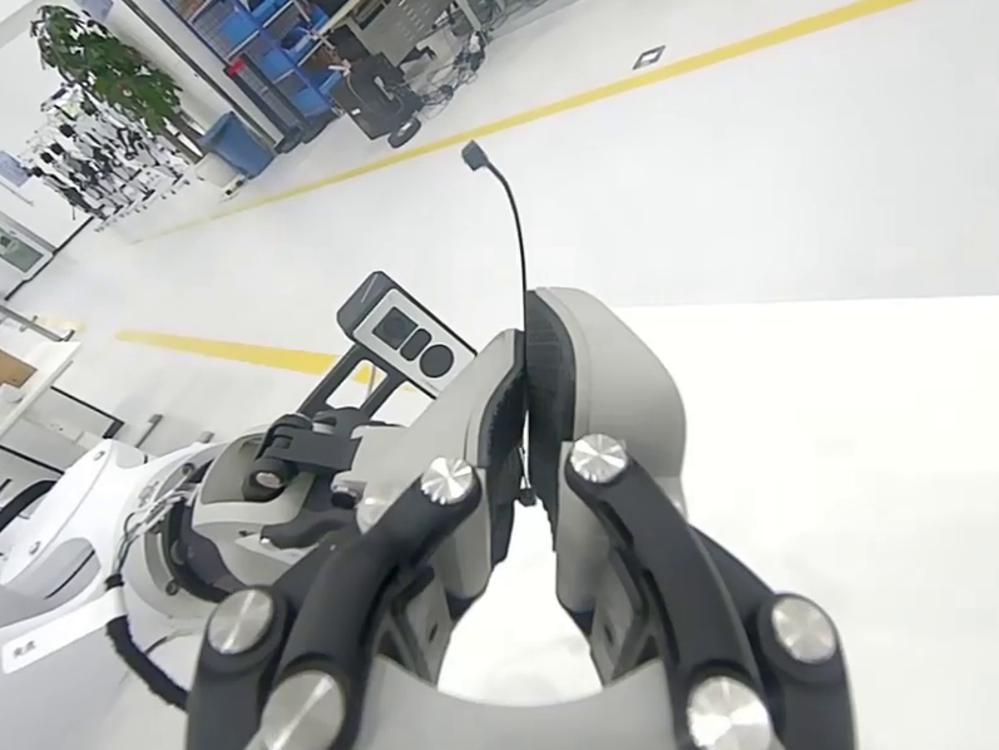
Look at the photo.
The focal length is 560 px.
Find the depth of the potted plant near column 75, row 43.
Around 176.1 in.
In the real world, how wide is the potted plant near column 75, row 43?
Around 21.8 in.
